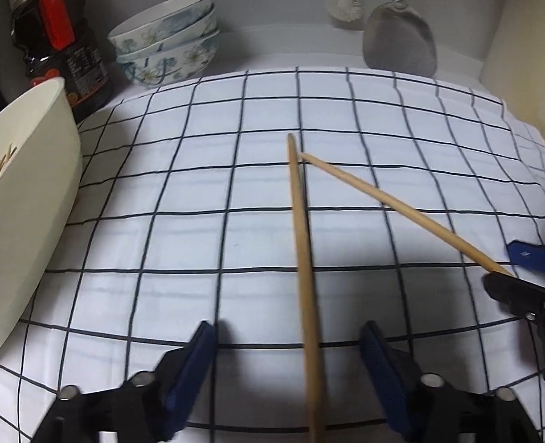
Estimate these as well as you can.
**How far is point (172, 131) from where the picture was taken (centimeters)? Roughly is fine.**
Its depth is about 21 cm.

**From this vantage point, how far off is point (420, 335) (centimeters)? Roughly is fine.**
11 cm or so.

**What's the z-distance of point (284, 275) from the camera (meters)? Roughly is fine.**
Somewhere near 0.13 m.

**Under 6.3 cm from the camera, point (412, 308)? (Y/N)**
N

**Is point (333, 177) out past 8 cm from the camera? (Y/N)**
Y

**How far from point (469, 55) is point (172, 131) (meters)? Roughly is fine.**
The distance is about 0.44 m.

